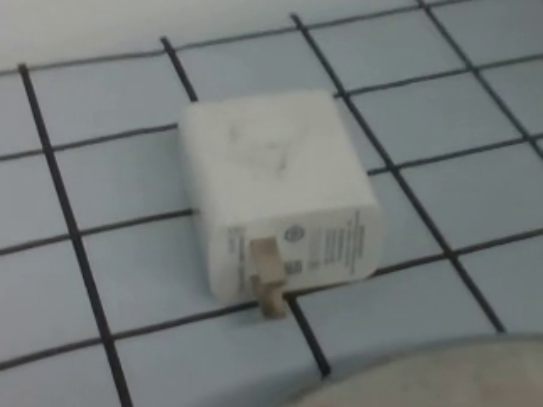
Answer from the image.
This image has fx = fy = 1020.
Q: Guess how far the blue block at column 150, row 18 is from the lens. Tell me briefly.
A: I can't spot any blue block.
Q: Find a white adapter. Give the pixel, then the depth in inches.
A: column 277, row 198, 10.3 inches
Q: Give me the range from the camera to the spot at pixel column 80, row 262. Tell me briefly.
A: About 11.1 inches from the camera.
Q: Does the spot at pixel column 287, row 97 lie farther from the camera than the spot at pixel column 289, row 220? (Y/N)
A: Y.
